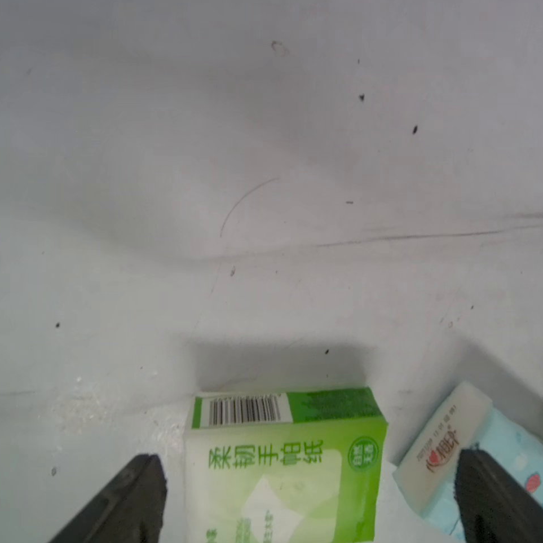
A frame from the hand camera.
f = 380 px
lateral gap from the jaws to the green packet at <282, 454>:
0.4 cm to the left.
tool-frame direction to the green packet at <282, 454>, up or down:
Down.
